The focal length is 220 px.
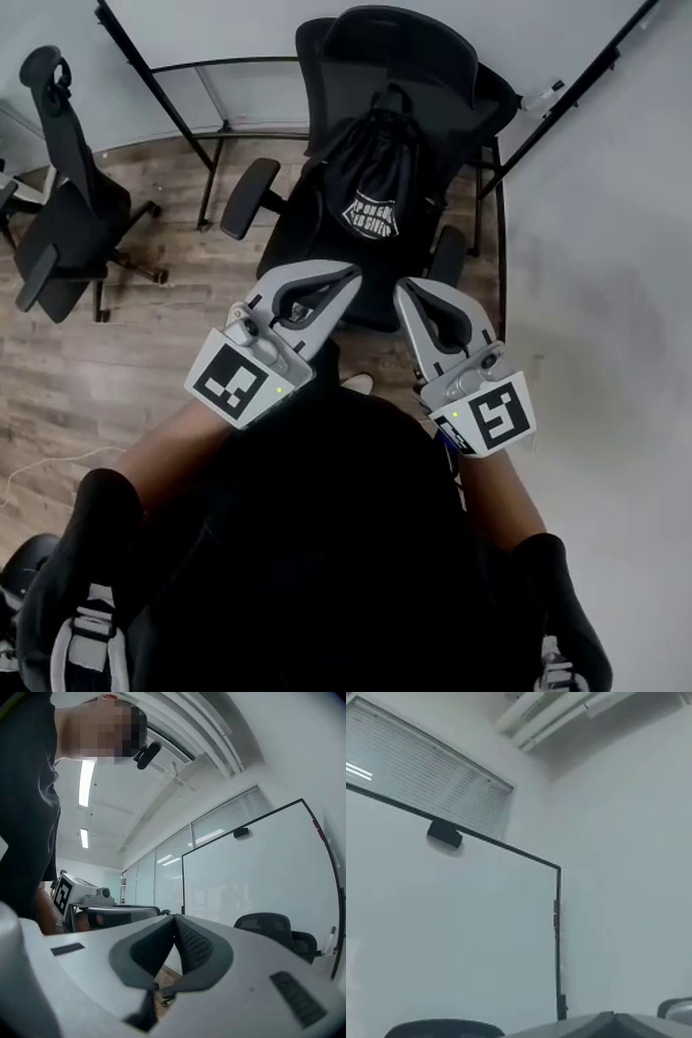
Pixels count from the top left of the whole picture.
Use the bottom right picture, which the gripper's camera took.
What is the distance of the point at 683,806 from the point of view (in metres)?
0.735

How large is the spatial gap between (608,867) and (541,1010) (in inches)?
26.38

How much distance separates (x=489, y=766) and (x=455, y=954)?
1098mm

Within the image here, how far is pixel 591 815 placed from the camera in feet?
3.876

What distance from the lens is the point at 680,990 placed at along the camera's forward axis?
0.511m

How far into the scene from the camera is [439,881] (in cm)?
74.3

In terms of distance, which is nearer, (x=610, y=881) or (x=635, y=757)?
(x=610, y=881)

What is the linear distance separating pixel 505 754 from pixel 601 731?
674mm

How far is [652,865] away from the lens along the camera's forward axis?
766mm

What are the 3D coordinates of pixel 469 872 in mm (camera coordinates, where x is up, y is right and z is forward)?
(-23, -169, 801)

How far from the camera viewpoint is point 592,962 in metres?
0.849

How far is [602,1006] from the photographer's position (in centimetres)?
73.4

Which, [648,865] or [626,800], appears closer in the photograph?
[648,865]

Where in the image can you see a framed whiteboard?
(365, 941)

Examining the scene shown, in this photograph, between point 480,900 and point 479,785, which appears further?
point 479,785

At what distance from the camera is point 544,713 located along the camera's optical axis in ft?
4.416

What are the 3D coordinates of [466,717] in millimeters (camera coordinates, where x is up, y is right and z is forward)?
(915, -387, 1402)

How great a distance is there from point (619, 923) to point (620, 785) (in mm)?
736
